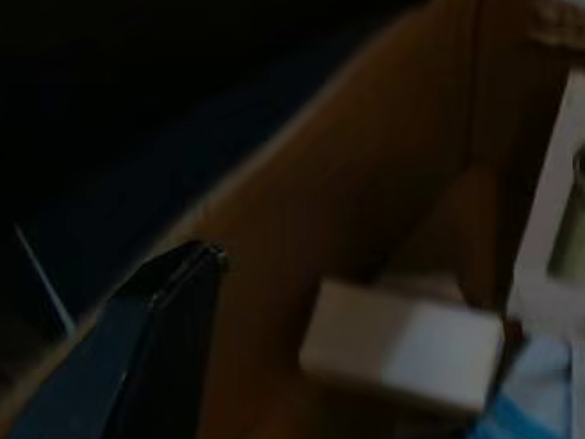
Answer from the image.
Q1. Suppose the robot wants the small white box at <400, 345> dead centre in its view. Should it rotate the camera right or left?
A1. right

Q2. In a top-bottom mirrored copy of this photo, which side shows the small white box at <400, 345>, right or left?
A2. right

